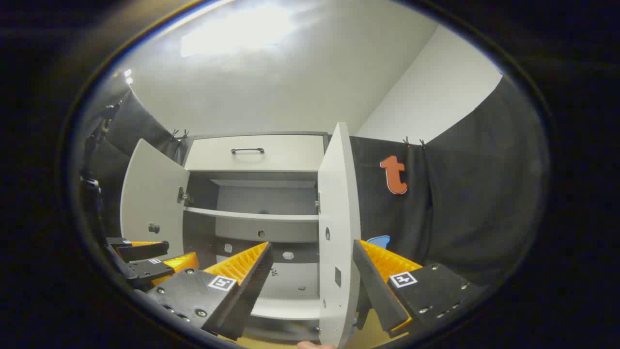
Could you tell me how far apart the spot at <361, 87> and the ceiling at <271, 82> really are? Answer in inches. 45.2in
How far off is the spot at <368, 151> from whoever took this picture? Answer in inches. 36.1in
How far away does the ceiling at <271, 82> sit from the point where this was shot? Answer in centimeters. 155.6cm
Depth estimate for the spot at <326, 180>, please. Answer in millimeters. 341mm
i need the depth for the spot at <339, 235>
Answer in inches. 8.9in
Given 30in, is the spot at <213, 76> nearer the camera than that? no
